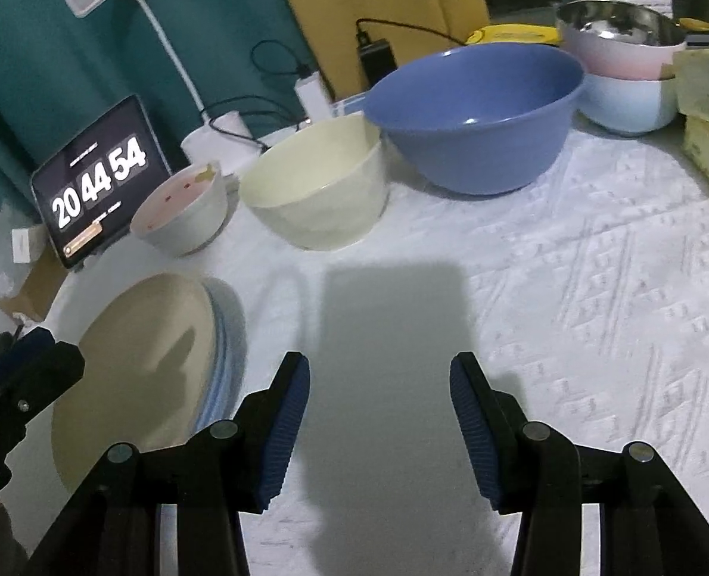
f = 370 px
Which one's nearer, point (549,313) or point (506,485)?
point (506,485)

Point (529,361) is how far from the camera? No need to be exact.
about 7 in

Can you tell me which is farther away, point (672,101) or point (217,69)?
point (217,69)

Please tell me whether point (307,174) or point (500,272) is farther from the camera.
point (307,174)

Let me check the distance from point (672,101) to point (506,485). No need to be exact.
about 12 in

